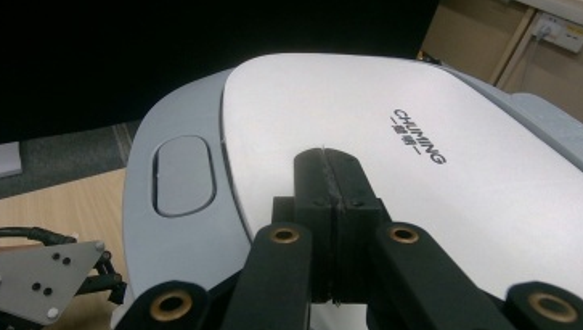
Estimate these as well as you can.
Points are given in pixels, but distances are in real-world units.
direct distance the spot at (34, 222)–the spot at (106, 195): 76 millimetres
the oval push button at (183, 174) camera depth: 113 millimetres
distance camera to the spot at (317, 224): 81 millimetres
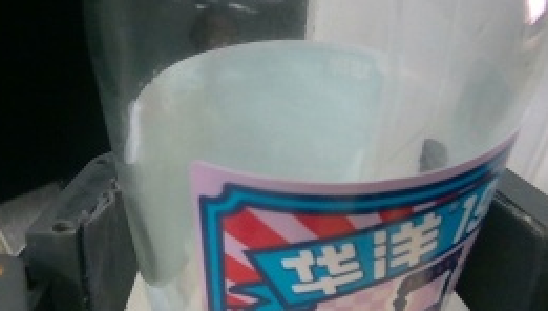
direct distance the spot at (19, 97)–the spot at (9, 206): 511 millimetres
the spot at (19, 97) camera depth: 1076 millimetres
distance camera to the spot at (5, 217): 1406 millimetres
